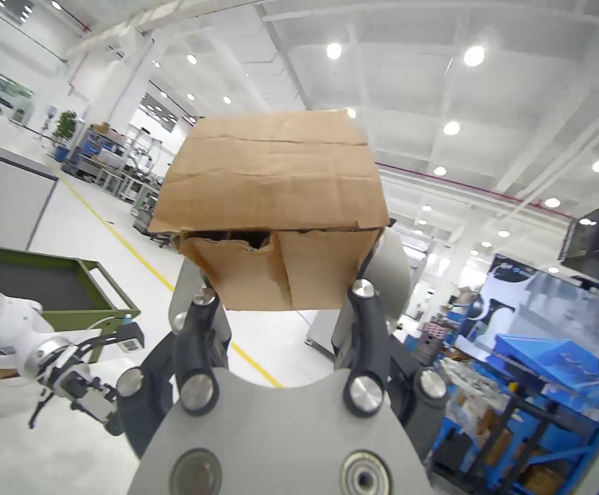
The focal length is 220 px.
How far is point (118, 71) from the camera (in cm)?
483.7
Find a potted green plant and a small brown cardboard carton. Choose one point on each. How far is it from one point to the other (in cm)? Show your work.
Potted green plant: at (67, 121), depth ≈ 506.6 cm
Small brown cardboard carton: at (275, 203), depth ≈ 7.6 cm
Offset in the image plane ≈ 592.7 cm
Depth offset = 506.6 − 7.6 = 499.0 cm
Straight-line distance = √(offset in the image plane² + depth offset²) = √(592.7² + 499.0²) = 774.8 cm
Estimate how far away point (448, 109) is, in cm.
358.8
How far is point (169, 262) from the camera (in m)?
3.675
